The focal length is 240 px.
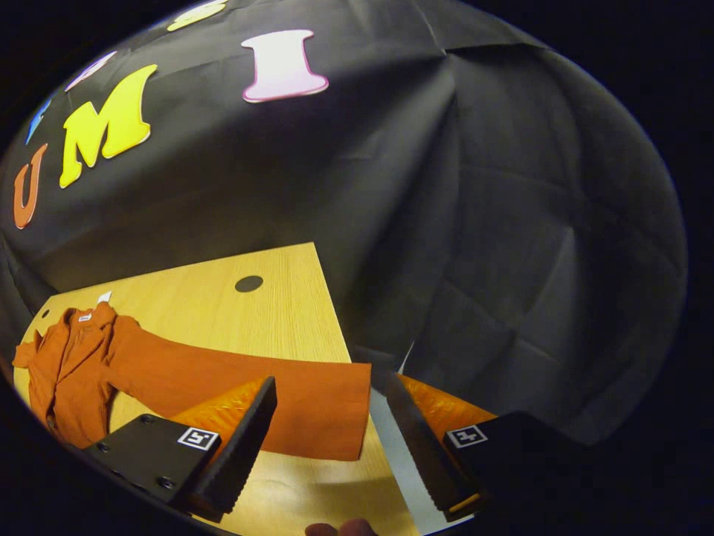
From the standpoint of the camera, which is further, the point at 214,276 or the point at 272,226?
the point at 272,226

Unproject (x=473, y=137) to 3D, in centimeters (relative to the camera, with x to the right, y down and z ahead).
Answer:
(29.9, -36.6, 45.8)

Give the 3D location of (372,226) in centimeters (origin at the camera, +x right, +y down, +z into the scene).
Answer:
(3.9, -11.6, 58.7)

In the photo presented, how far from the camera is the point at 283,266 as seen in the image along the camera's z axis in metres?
0.454

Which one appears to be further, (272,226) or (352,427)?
(272,226)

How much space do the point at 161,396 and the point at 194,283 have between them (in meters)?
0.302

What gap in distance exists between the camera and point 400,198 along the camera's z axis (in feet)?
1.853

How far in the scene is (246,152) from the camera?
40.5cm

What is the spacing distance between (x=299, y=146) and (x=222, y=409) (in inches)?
20.30

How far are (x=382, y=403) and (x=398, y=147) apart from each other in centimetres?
101.4

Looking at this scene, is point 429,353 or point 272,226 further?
point 429,353

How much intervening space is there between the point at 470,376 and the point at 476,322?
0.547 feet

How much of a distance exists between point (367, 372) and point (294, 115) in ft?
1.739

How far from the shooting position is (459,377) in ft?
1.812

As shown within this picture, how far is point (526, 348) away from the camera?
0.388 m

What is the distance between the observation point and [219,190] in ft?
1.405

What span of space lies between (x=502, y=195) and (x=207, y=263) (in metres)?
0.710

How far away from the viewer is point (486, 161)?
1.487 ft

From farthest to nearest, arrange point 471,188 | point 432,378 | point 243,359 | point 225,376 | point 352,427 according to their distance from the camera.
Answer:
1. point 432,378
2. point 471,188
3. point 243,359
4. point 225,376
5. point 352,427

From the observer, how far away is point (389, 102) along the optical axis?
42.7 centimetres

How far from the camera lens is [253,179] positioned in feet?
1.458

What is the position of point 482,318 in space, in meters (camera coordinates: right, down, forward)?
(0.307, 0.134, 0.513)

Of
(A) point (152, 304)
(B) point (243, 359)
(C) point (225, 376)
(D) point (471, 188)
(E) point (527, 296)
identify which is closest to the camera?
(C) point (225, 376)
